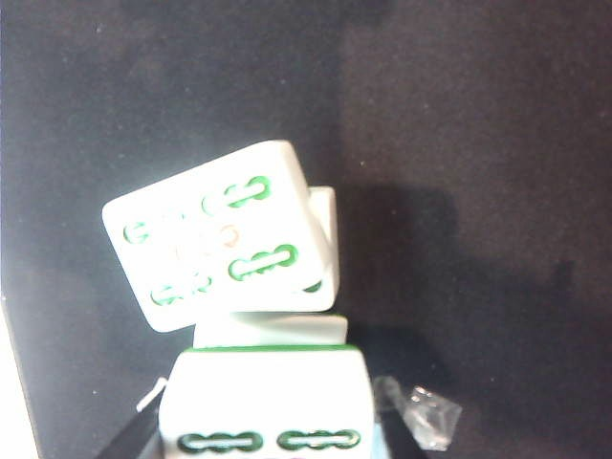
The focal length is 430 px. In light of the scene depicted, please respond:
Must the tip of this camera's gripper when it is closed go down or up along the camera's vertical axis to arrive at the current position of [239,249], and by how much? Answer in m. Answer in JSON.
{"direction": "up", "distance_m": 0.034}

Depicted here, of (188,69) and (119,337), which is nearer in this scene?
(188,69)

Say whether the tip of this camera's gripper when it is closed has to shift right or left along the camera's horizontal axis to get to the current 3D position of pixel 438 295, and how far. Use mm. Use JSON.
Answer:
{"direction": "right", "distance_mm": 48}

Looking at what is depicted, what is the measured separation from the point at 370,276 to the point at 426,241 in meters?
0.021

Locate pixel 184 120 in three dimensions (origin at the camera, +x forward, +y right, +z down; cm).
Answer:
(13.8, -4.1, -3.5)

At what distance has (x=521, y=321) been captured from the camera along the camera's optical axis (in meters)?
0.133

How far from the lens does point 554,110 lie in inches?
4.72

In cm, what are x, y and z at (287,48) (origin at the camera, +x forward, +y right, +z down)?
(12.8, -0.8, -5.4)

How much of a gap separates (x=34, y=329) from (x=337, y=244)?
121 mm

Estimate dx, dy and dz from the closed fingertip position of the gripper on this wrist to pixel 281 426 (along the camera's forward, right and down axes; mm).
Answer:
(-6, 3, 2)

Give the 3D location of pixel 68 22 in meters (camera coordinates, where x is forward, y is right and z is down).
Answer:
(0.137, -0.078, -0.066)

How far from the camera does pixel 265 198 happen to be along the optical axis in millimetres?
95

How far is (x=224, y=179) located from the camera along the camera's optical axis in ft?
0.314

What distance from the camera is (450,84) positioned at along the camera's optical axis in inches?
4.84

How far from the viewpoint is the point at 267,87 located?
0.431 feet

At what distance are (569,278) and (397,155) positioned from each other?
0.062 metres

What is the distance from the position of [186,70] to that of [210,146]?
0.94 inches

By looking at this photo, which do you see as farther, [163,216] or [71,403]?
[71,403]

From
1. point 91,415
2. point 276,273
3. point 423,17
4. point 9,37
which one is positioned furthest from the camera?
point 91,415

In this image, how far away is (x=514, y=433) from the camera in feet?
0.463

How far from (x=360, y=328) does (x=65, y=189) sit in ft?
0.364

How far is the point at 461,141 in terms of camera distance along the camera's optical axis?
0.411ft

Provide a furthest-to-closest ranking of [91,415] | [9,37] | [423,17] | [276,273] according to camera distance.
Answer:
1. [91,415]
2. [9,37]
3. [423,17]
4. [276,273]

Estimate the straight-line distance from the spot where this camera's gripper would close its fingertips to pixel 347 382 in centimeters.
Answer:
1.7

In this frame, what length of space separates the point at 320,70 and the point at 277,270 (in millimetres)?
65

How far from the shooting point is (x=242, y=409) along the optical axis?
91mm

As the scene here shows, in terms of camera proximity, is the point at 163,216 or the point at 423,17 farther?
the point at 423,17
